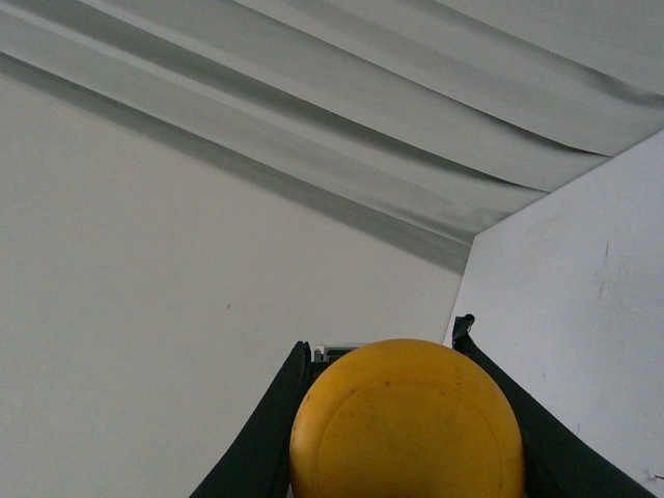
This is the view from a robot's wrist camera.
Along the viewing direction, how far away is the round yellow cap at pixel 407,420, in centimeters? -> 6.4 cm
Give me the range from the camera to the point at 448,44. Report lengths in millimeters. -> 432 mm
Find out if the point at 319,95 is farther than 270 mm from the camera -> Yes
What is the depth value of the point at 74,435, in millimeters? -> 691 mm
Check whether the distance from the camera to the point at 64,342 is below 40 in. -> Yes
